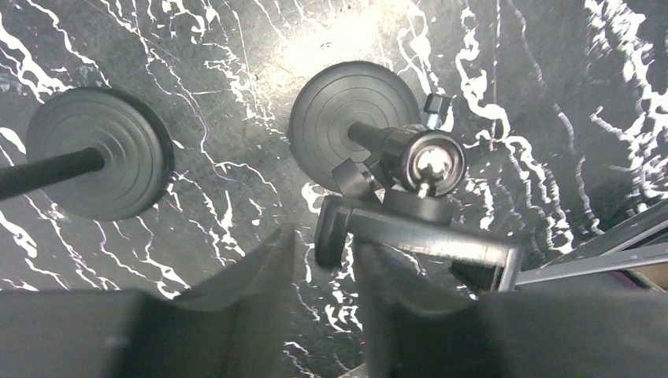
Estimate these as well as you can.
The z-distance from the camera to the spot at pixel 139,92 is 280 millimeters.
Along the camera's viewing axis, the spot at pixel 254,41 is 276 millimeters out.
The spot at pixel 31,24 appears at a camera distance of 261 millimeters.
